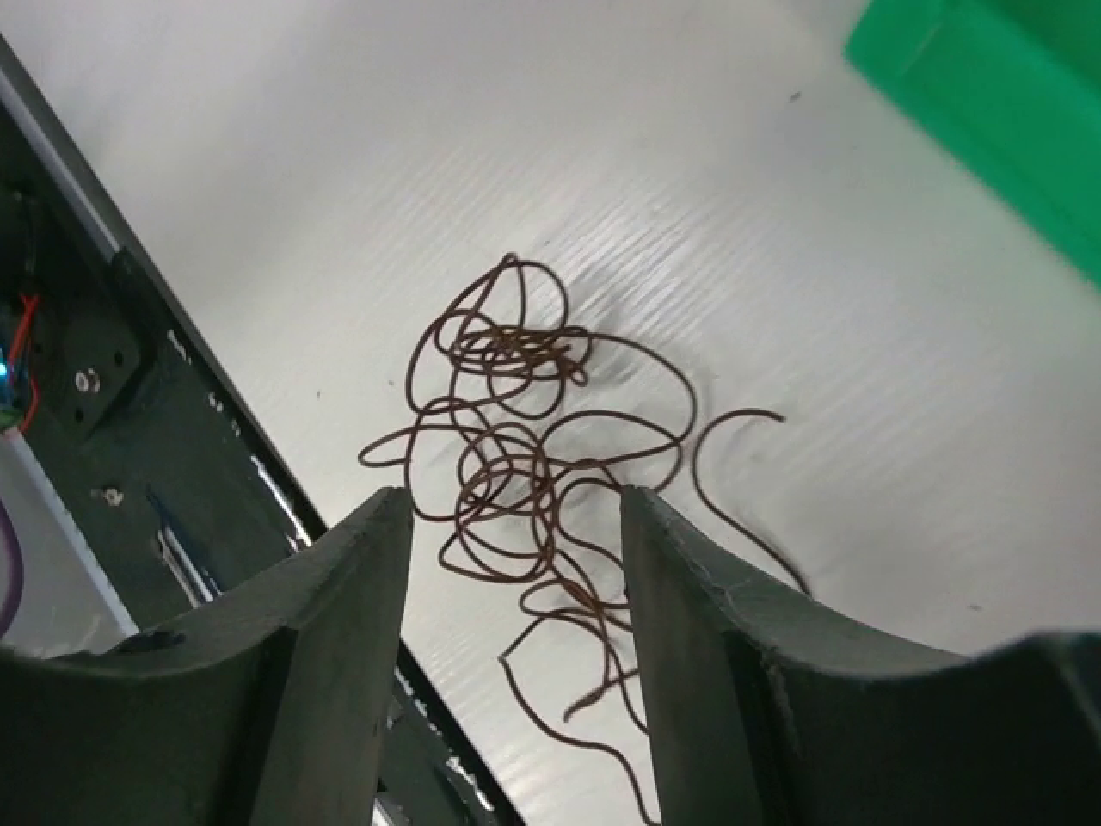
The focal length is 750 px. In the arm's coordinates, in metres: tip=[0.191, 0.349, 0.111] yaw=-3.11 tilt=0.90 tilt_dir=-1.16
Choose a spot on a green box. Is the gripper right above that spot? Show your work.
Green box: pixel (1082, 95)
Going straight down, the gripper lands at: (643, 449)
Error right in the image ≈ 0.102 m
Error up in the image ≈ 0.080 m
Image right, in the arm's axes = (cos(yaw), sin(yaw)) = (cos(-3.11), sin(-3.11)) = (-1.000, -0.032)
Image up, in the arm's axes = (-sin(yaw), cos(yaw)) = (0.032, -1.000)
Move = error right · image right + error up · image up = 0.102 · (-1.000, -0.032) + 0.080 · (0.032, -1.000) = (-0.099, -0.083) m
Target = tip + move = (0.191, 0.349) + (-0.099, -0.083) = (0.092, 0.266) m
Distance to move = √((-0.099)² + (-0.083)²) = 0.129 m
Lined up (within 0.02 m)? 0.129 ≥ 0.02, so no
